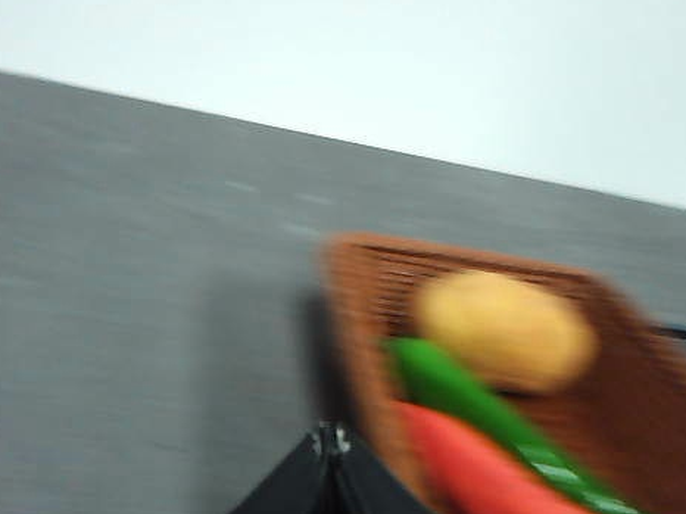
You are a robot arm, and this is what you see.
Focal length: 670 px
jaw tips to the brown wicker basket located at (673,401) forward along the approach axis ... 19.1 cm
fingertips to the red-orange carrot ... 15.6 cm
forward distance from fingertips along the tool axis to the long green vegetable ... 15.9 cm
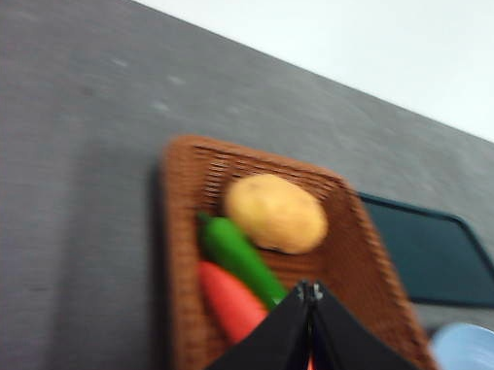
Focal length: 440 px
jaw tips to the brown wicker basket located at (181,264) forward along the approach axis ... 13.2 cm
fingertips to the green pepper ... 21.8 cm
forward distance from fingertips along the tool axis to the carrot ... 15.5 cm
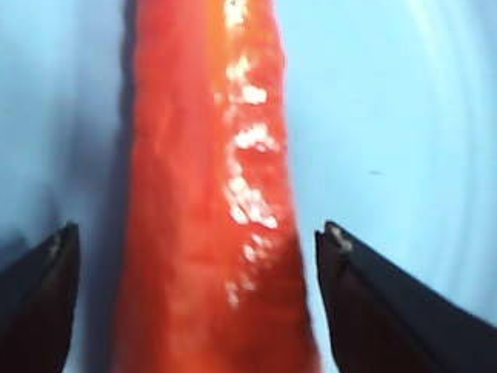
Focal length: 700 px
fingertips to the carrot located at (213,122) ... 2.5 cm
